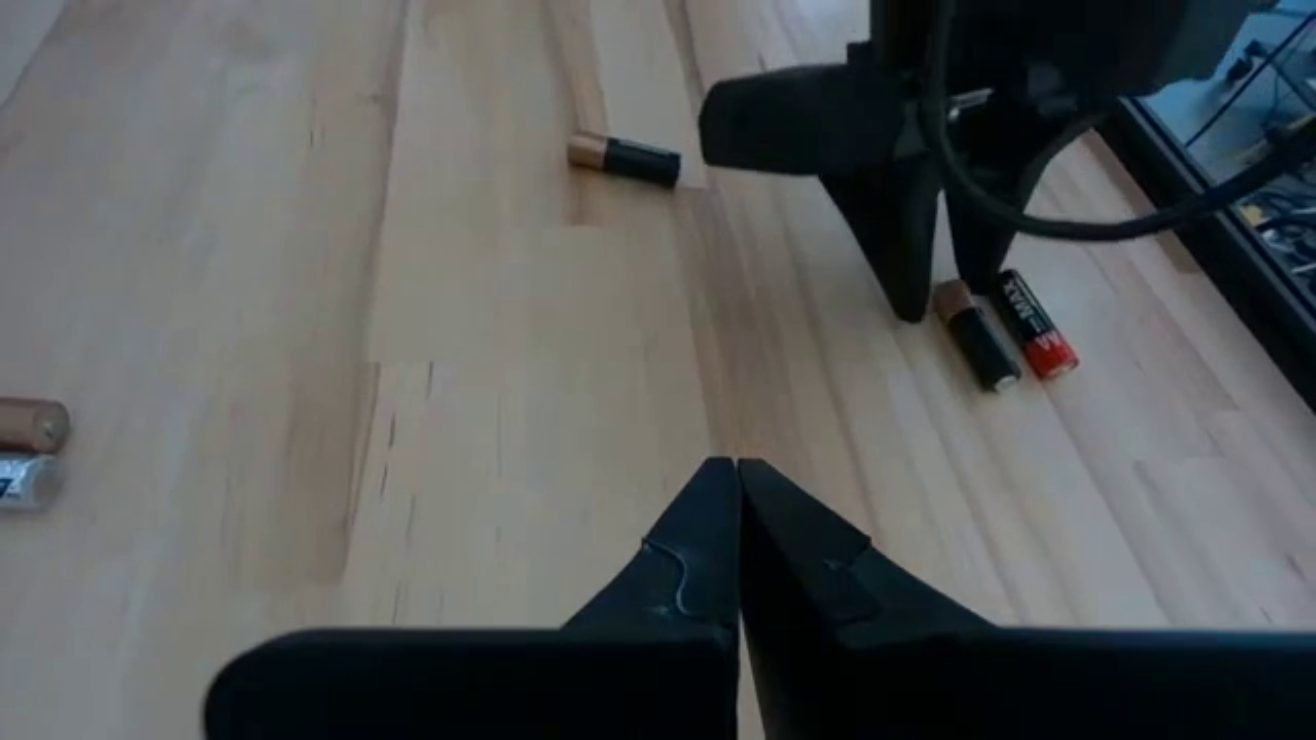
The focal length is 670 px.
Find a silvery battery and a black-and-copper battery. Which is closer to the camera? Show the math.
Silvery battery: at (29, 473), depth ≈ 17.0 cm
Black-and-copper battery: at (994, 368), depth ≈ 25.5 cm
Depths: 17.0 < 25.5
Answer: silvery battery
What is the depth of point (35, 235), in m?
0.22
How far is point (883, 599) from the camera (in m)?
0.06
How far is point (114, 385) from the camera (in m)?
0.20
